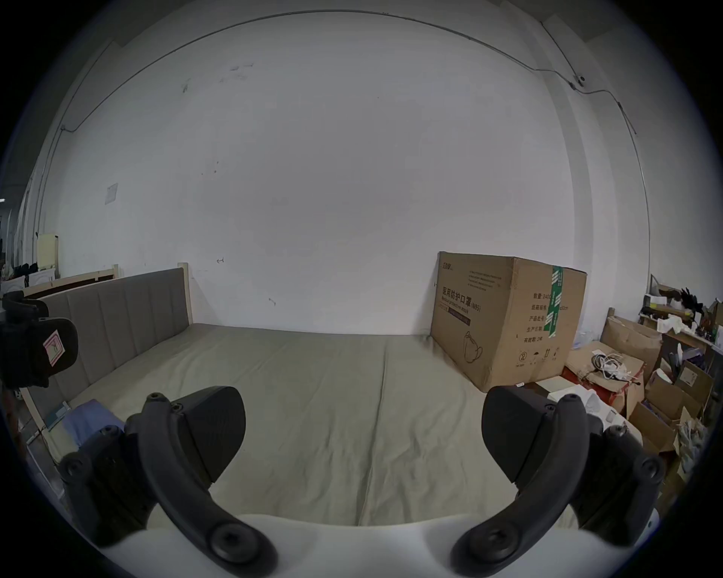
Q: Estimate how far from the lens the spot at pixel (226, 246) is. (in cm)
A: around 104.6 cm
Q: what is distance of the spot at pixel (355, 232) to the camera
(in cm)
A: around 109.4 cm
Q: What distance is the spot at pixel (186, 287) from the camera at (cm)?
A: around 102.6 cm
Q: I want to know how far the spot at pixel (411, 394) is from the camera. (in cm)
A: around 65.5 cm
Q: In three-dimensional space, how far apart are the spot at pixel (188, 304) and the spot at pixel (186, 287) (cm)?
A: around 11.1 cm
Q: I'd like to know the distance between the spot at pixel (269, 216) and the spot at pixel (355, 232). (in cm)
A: around 47.2 cm
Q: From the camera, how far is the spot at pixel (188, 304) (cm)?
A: around 104.5 cm
